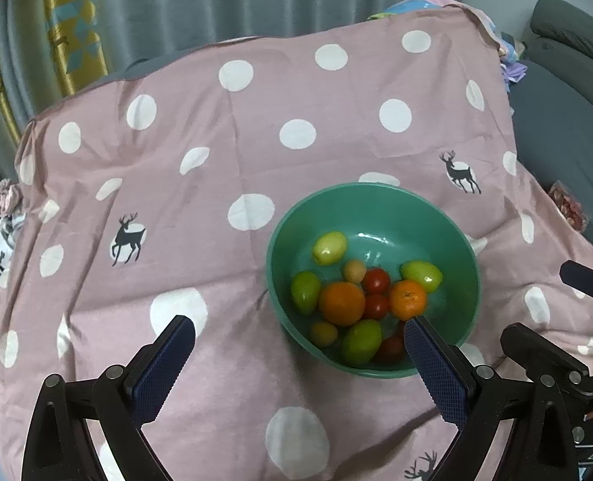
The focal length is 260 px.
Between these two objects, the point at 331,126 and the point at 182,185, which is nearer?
the point at 182,185

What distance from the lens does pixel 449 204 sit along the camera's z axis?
37.4 centimetres

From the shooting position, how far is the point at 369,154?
1.463 ft

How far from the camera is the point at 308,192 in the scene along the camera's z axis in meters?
0.385

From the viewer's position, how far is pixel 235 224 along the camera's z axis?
35.0 centimetres

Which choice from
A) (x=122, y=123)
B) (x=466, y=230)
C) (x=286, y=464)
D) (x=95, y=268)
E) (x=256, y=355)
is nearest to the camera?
(x=286, y=464)

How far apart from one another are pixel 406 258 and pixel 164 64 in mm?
576

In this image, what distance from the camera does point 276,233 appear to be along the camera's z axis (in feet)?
0.782

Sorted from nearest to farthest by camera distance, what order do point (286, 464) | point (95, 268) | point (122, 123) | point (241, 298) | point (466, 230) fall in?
1. point (286, 464)
2. point (241, 298)
3. point (95, 268)
4. point (466, 230)
5. point (122, 123)

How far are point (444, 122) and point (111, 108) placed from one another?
2.204 ft

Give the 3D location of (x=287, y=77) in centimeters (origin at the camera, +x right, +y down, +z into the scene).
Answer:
(-1.9, -32.6, 44.5)

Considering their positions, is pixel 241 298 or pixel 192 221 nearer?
pixel 241 298

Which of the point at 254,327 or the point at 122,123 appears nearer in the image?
the point at 254,327

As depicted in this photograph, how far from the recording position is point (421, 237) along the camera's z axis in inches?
11.21

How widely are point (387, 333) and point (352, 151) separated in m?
0.330

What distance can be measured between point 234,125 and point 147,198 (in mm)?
212

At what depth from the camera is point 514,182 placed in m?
0.411

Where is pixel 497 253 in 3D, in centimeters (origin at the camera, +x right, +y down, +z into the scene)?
(31.1, 1.9, 31.2)

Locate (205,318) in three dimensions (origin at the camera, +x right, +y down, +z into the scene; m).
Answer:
(-0.095, 0.081, 0.249)

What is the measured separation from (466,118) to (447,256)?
0.350 metres

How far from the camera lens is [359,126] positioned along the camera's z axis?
46.2 centimetres

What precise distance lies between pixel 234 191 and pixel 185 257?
0.132 meters

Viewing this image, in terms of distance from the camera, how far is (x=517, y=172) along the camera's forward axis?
16.28 inches
